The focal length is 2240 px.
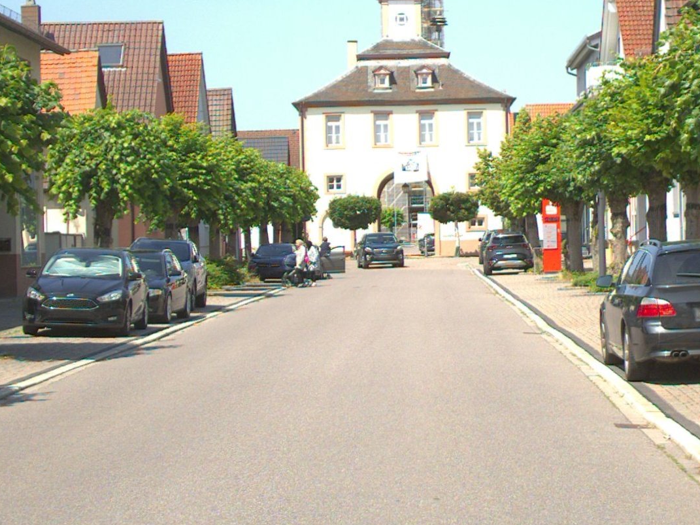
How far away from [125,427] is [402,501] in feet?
21.6

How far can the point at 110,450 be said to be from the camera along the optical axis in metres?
17.5

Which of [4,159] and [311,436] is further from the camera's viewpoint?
[4,159]

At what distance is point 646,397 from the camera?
2216 cm

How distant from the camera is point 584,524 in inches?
488

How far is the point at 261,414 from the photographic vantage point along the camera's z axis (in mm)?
20439

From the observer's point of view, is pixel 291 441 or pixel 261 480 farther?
pixel 291 441

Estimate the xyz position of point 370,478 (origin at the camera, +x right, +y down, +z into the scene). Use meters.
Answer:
(0.14, 1.42, 14.82)

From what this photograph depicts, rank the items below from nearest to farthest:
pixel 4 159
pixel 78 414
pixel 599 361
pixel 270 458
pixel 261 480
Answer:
pixel 261 480
pixel 270 458
pixel 78 414
pixel 599 361
pixel 4 159

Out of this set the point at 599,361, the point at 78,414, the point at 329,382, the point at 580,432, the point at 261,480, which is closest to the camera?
the point at 261,480

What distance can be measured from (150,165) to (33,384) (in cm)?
2234

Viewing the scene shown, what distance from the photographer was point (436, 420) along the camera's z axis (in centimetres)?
1964

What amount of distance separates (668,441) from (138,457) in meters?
4.30

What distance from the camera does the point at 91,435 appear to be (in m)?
19.1

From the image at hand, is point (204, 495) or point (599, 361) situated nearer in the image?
point (204, 495)

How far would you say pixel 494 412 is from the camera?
20.5m

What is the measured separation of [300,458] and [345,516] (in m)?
3.52

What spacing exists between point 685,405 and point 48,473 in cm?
738

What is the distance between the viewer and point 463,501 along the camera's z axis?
13.5 meters

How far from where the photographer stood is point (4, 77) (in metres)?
30.3

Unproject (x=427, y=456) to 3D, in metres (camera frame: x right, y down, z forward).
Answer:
(0.57, 1.41, 16.42)

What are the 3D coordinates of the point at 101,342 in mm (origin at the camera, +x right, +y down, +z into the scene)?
(-3914, 1248, 35467)

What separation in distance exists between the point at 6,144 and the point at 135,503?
16.7 m
